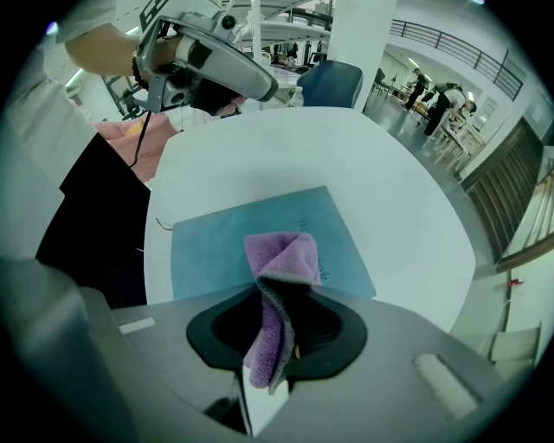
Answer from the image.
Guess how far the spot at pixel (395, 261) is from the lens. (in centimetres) approximately 13.6 cm
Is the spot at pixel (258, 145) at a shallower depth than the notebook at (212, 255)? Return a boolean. false
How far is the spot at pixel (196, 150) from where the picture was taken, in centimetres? approximately 22.9 cm
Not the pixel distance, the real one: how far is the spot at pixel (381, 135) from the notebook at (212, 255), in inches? approximately 19.3 in
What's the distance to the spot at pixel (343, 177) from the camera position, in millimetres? approximately 197 mm
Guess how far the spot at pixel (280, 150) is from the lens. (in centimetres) approximately 22.3 cm
